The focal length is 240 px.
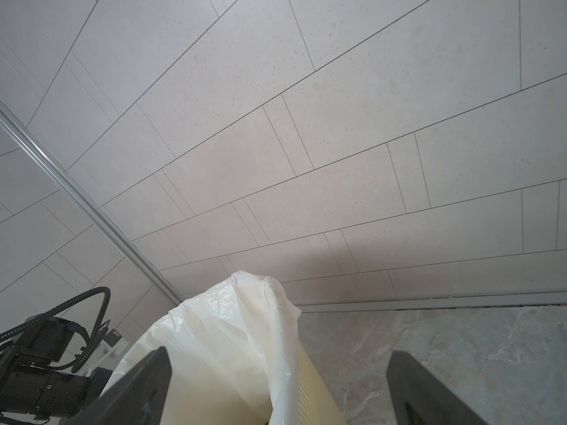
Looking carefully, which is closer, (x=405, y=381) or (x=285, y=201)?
(x=405, y=381)

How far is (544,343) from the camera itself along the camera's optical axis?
35.9cm

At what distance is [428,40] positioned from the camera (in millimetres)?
309

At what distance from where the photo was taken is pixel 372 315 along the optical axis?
20.74 inches

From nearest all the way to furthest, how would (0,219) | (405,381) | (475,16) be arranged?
1. (405,381)
2. (475,16)
3. (0,219)

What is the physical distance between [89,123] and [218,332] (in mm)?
520

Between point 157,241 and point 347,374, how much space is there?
597 mm

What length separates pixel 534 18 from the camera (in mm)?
279

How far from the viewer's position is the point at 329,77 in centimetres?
35.5

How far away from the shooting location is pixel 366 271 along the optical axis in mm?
532

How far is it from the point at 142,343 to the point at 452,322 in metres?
0.524

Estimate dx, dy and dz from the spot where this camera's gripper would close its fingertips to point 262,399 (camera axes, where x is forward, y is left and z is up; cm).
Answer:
(28.8, 3.3, -23.5)

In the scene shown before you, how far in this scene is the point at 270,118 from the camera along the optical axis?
40.6cm

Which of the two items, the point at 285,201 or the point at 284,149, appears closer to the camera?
the point at 284,149

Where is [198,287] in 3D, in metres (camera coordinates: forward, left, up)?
(0.768, 0.282, -0.232)

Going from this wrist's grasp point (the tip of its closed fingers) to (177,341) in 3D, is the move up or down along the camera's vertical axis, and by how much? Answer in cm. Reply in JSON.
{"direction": "down", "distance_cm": 12.2}

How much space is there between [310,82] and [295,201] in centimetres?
20.0

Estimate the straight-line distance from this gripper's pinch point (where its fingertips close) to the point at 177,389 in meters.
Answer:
0.350

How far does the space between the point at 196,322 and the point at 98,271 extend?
0.546 m

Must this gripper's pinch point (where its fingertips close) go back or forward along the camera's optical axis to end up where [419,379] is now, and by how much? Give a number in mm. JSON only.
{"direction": "back", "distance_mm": 17}

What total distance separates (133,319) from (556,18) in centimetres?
102.8

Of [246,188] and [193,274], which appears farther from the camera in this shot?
[193,274]

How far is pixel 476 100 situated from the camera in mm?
329

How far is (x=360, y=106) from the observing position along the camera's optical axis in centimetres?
36.4

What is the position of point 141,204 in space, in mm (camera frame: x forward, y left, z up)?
(629, 379, 18)

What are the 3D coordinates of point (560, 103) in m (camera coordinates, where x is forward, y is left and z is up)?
(0.309, -0.340, 0.124)

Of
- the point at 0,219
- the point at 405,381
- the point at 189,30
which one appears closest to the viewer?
the point at 405,381
